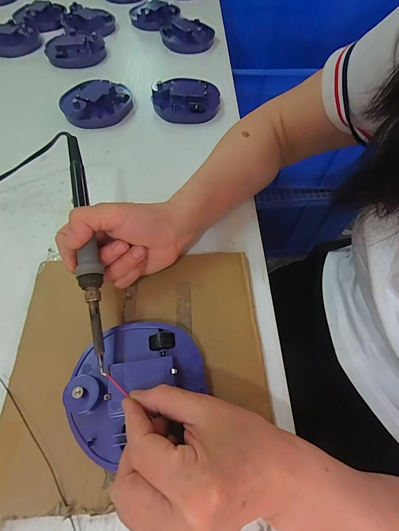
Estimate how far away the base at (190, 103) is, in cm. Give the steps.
Opposite edges: (151, 100), (220, 100)
Physical span ≈ 11.2 cm
Span in the image = 220 - 151 = 69 px
Focal length ≈ 270 px
Depth = focal length × physical span / span in the image = 270 × 11.2 / 69 = 43.8 cm
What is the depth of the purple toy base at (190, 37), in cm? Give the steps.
Opposite edges: (159, 31), (214, 39)
Physical span ≈ 11.6 cm
Span in the image = √((214 - 159)² + (39 - 31)²) = 56 px
Depth = focal length × physical span / span in the image = 270 × 11.6 / 56 = 55.9 cm
